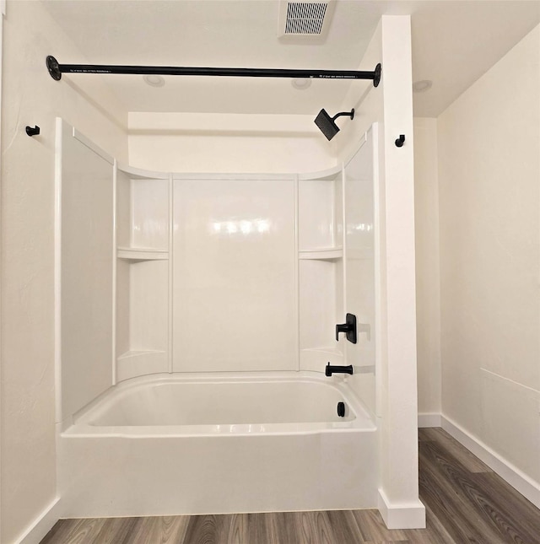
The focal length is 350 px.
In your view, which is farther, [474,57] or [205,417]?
[205,417]

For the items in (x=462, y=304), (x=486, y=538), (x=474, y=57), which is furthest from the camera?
(x=462, y=304)

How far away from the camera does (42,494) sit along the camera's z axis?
1545 mm

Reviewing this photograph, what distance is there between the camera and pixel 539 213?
68.2 inches

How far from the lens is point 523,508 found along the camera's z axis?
172 centimetres

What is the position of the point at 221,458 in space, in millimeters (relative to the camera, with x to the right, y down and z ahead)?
(-233, 896, 1691)

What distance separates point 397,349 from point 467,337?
1.04 metres

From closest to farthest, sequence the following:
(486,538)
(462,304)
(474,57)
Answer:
(486,538)
(474,57)
(462,304)

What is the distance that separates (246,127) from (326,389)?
6.59ft

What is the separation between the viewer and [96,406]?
204cm

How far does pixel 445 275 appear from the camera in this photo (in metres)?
2.62

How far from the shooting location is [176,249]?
2.62 metres

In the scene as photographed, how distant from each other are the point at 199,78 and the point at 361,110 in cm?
101

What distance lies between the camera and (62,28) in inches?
68.3

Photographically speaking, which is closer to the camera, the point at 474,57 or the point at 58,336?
the point at 58,336

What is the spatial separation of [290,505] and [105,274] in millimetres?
1649

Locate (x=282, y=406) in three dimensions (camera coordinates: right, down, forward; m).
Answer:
(0.09, 0.94, 2.47)

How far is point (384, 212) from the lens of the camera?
1.65m

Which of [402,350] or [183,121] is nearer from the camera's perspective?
[402,350]

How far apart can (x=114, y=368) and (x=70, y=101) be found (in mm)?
1569

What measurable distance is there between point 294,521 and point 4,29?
94.2 inches

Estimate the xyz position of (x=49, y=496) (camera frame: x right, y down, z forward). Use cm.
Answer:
(-100, 102, 159)

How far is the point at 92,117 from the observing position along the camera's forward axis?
2.06m
